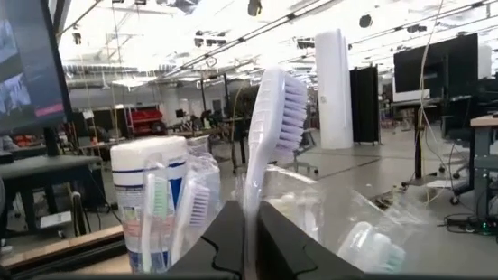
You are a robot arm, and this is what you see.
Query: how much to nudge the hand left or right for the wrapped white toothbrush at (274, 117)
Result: 0.7 cm right.
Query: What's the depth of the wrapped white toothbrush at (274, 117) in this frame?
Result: Approximately 9.7 cm.
